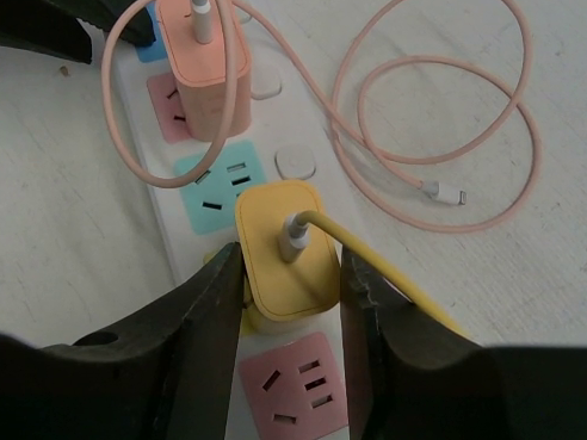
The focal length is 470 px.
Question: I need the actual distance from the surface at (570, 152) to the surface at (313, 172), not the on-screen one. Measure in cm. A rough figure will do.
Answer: 13 cm

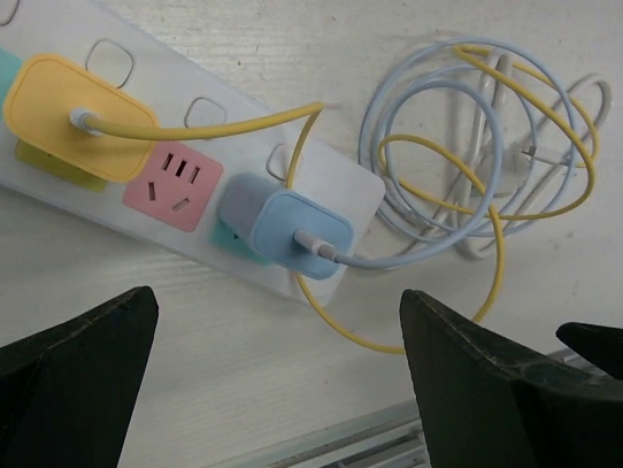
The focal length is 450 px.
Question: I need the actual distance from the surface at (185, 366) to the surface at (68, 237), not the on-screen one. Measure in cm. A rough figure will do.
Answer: 9 cm

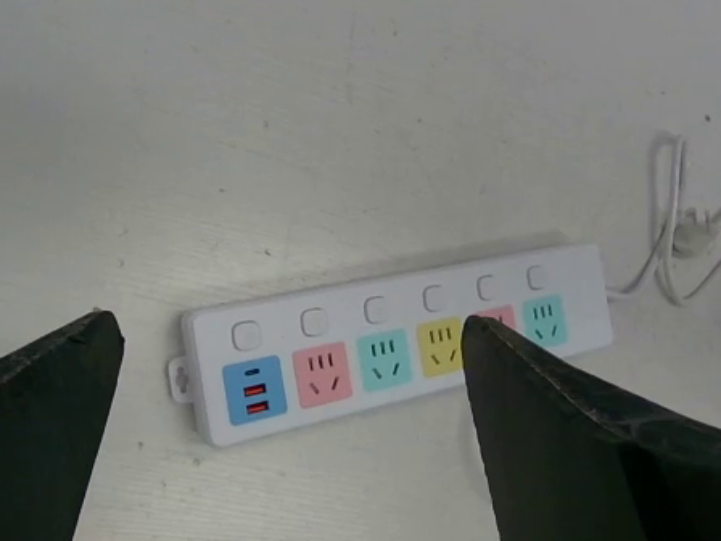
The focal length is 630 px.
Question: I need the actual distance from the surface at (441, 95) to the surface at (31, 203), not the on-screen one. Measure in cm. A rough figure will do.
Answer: 28 cm

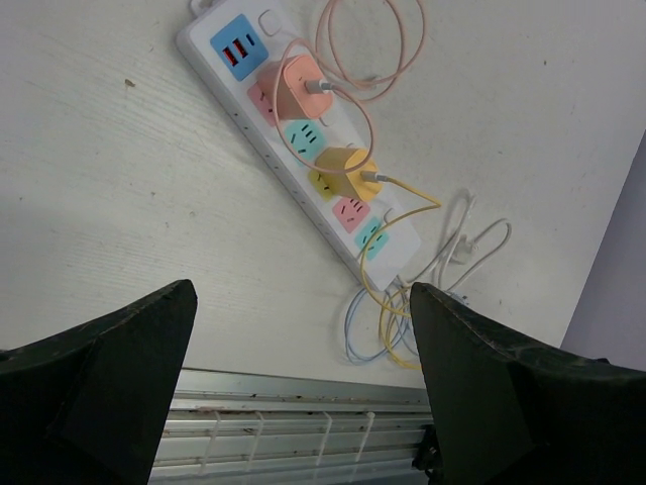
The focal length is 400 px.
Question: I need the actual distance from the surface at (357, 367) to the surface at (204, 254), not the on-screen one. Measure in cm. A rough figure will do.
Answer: 24 cm

